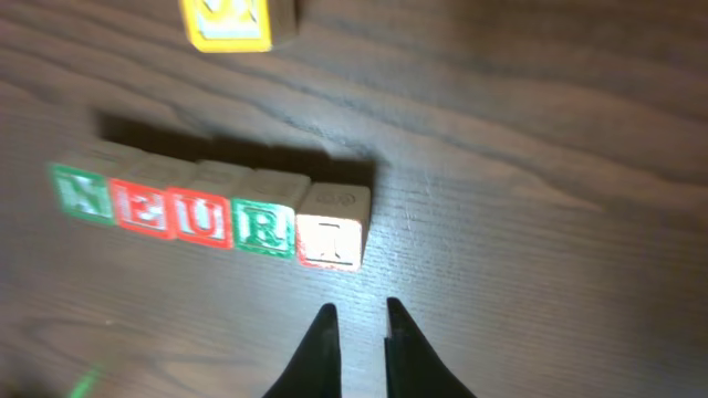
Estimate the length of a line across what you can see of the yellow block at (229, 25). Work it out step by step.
Actual size ≈ 4.0 cm
Edge pixels: (186, 25), (294, 25)
Apparent size = 294 − 186 = 108 px
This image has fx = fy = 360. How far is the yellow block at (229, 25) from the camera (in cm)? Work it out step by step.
Depth = focal length × actual size / apparent size = 360 × 4.0 / 108 = 13.3 cm
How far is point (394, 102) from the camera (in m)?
0.157
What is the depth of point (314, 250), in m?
0.166
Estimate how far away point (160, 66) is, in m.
0.167
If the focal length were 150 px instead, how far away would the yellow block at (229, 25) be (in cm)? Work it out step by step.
Depth = focal length × actual size / apparent size = 150 × 4.0 / 108 = 5.6 cm
